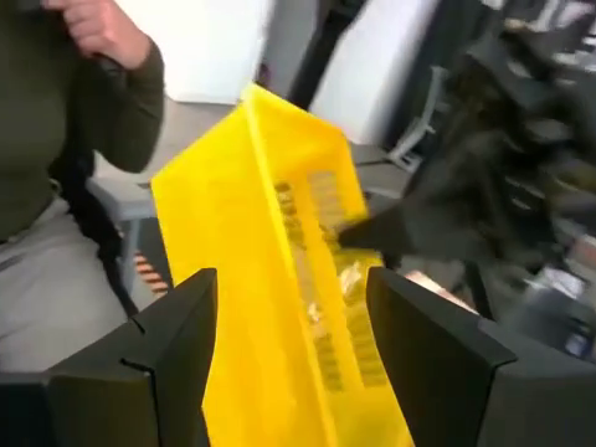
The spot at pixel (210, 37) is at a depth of 300.0 cm.
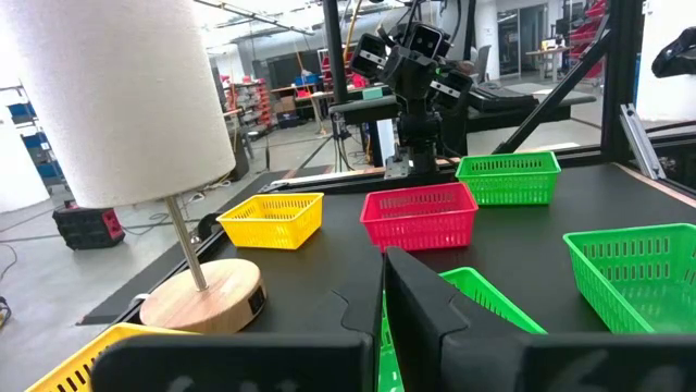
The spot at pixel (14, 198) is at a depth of 351.9 cm.
